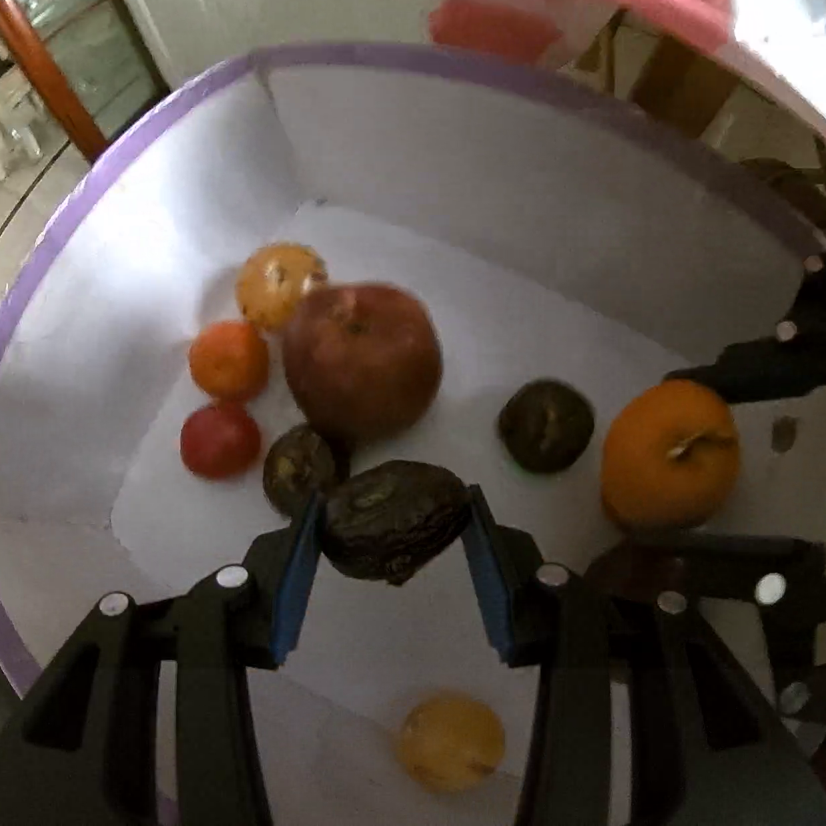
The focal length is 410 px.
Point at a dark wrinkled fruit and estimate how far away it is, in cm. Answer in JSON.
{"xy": [394, 517], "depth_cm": 9.8}
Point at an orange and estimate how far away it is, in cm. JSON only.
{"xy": [672, 448], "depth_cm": 8.9}
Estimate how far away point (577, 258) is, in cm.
18.1
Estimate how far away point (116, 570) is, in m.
0.155
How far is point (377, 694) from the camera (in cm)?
15.5
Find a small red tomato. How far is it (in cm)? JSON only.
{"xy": [220, 436], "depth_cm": 17.0}
